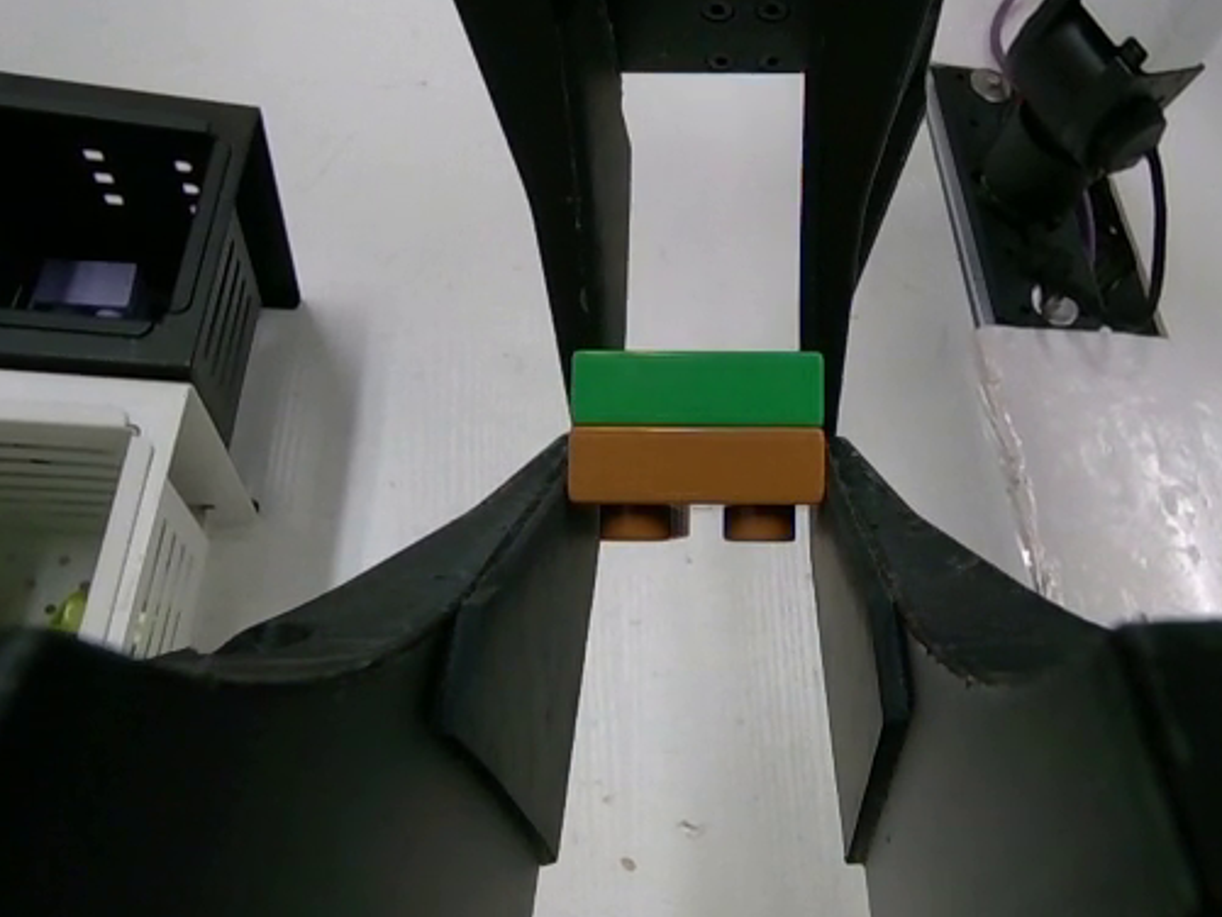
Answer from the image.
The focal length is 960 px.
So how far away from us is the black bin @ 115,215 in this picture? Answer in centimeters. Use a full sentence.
The black bin @ 115,215 sits 37.1 centimeters from the camera.
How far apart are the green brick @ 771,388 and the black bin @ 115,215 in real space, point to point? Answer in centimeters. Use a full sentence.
The vector from the green brick @ 771,388 to the black bin @ 115,215 has a length of 35.8 centimeters.
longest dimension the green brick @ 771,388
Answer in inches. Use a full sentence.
The real-world length of the green brick @ 771,388 comes to approximately 1.2 inches.
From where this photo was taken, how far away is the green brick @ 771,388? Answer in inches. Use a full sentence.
The green brick @ 771,388 lies at roughly 4.7 inches from the camera.
